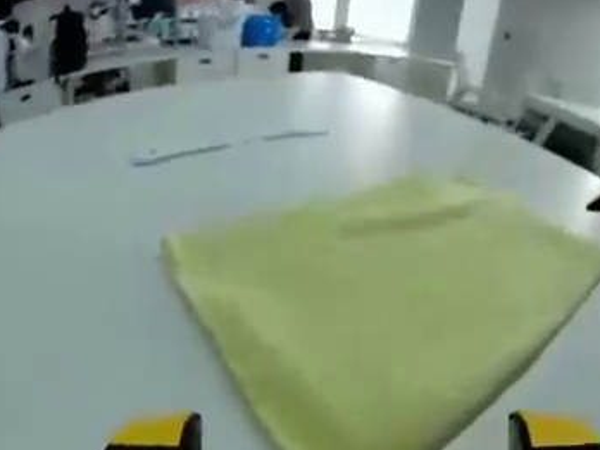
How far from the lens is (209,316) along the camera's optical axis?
21.6 cm

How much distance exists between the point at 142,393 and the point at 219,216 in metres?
0.186

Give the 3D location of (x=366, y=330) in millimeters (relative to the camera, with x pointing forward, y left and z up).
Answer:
(211, -39, -63)

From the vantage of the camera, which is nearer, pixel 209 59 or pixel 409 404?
pixel 409 404

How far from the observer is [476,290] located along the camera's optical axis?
247 millimetres

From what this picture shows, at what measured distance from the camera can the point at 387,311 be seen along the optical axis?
8.87 inches

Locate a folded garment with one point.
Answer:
(388,314)

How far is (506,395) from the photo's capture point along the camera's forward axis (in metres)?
0.167

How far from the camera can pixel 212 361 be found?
0.627 ft

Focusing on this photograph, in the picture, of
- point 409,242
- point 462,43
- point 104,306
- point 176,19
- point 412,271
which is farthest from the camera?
point 176,19

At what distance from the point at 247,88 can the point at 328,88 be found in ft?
0.683

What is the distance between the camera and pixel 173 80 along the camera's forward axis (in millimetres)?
2211

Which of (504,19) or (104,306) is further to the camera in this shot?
(504,19)

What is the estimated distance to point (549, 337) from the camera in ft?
0.667

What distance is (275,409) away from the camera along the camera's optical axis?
16.2 centimetres

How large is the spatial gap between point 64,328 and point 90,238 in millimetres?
110

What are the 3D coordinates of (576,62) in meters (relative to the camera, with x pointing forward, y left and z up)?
(3.130, -3.160, 2.076)

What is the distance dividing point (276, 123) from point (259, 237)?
358 millimetres
